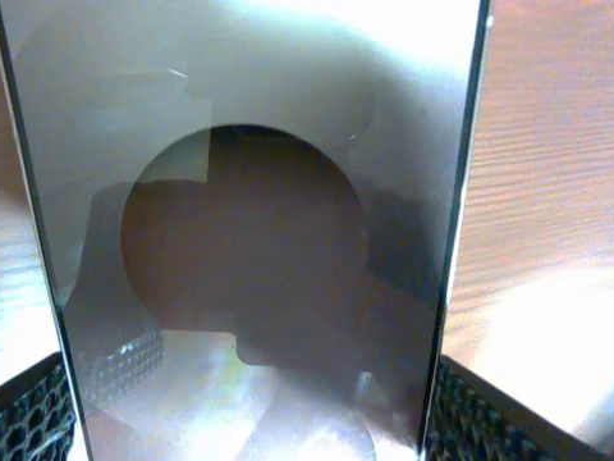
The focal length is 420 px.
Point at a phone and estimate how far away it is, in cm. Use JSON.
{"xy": [244, 128], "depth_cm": 7.1}
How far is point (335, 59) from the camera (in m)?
0.07
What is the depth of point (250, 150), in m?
0.07
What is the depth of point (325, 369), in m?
0.09
